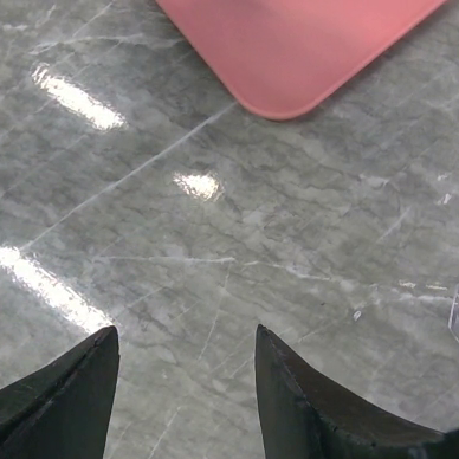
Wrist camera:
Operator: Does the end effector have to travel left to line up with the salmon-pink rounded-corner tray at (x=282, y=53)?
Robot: No.
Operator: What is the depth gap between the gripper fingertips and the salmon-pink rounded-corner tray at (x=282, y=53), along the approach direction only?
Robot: About 8.4 in.
